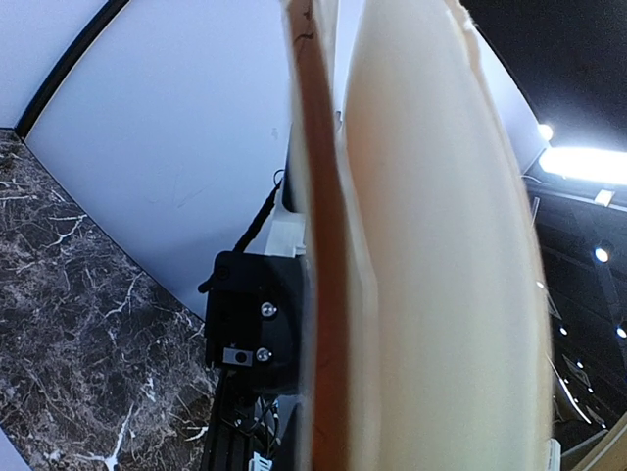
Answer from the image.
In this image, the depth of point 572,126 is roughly 2.278 m.
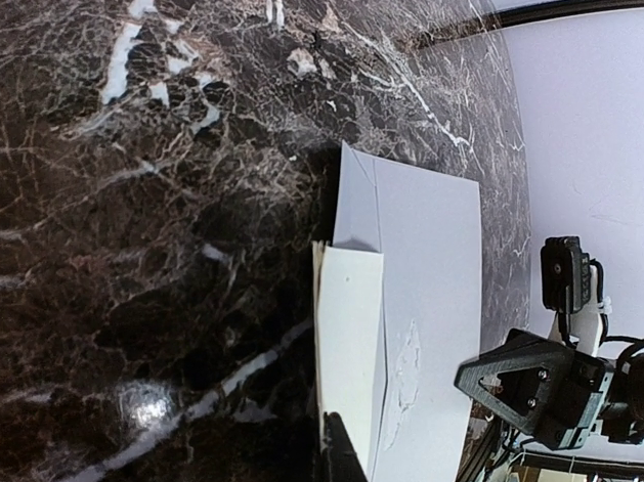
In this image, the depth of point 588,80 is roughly 0.533 m.
